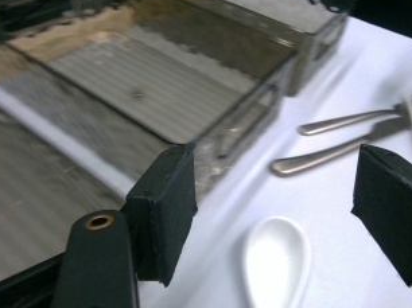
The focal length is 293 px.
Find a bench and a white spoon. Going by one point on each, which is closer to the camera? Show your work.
Bench: pixel (371, 73), depth ≈ 38.9 cm
White spoon: pixel (275, 261), depth ≈ 20.4 cm
Comparison: 20.4 < 38.9
Closer: white spoon
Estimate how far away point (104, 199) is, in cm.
21.7
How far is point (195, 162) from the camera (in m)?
0.180
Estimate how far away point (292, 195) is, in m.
0.244
